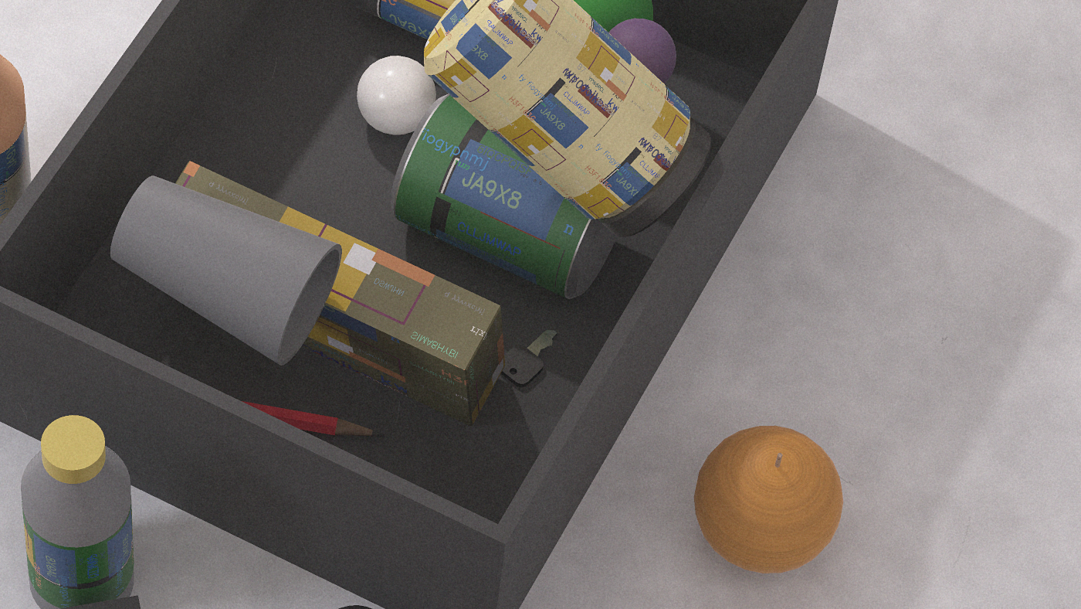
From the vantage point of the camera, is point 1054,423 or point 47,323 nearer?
point 47,323

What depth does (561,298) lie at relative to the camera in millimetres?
1946

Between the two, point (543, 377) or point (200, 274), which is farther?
point (543, 377)

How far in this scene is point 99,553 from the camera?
1.77m

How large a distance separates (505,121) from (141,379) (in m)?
0.22

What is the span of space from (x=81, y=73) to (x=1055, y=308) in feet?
1.79

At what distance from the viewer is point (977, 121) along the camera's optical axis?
6.670 feet

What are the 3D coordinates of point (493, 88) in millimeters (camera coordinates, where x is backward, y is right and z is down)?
(-1809, -23, -107)

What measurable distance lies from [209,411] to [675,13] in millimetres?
408

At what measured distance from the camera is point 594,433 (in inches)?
72.09

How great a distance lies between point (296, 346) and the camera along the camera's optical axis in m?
1.83

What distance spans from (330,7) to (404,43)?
0.05 m

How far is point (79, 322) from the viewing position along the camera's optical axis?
191.6cm

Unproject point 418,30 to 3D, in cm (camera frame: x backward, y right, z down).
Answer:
(-200.5, -6.7, -15.0)

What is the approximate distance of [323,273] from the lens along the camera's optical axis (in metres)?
1.83

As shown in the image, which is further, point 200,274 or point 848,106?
point 848,106

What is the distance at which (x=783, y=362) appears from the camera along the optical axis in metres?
1.94
